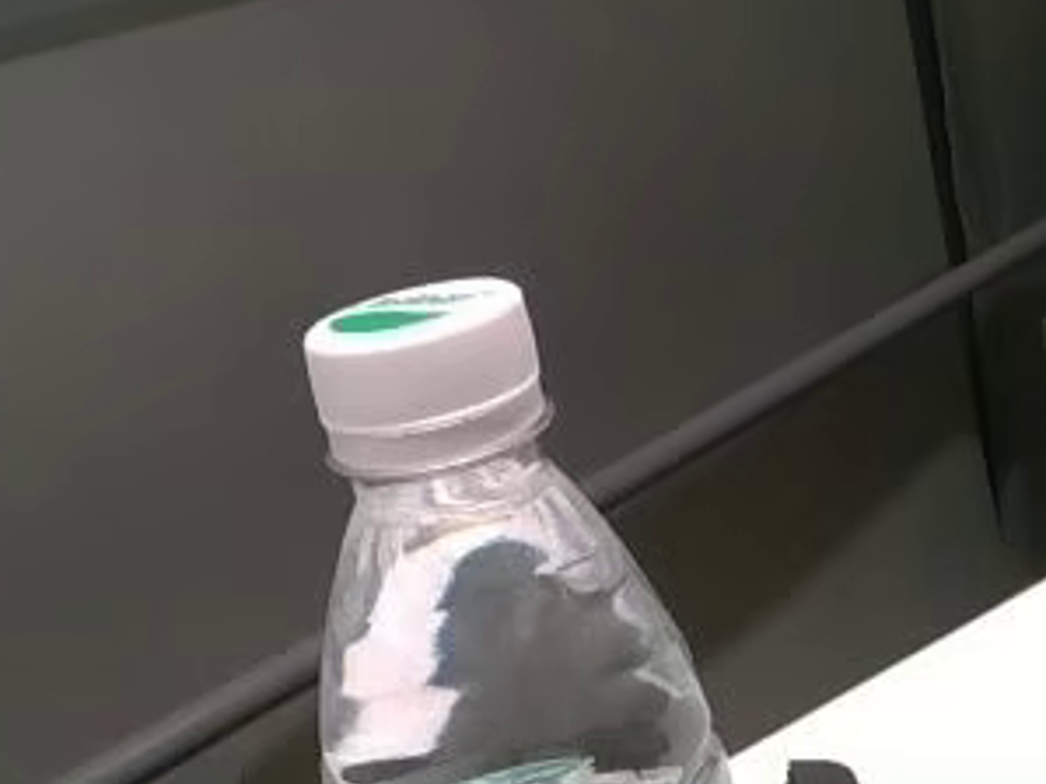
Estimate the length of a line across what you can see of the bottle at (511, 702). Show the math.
True size ≈ 5.5 cm
Edge pixels: (319, 741), (693, 667)
Size in pixels = √((693 - 319)² + (741 - 667)²) = 381 px
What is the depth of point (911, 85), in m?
1.206
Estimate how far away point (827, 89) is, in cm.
113.1
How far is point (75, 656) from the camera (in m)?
0.796
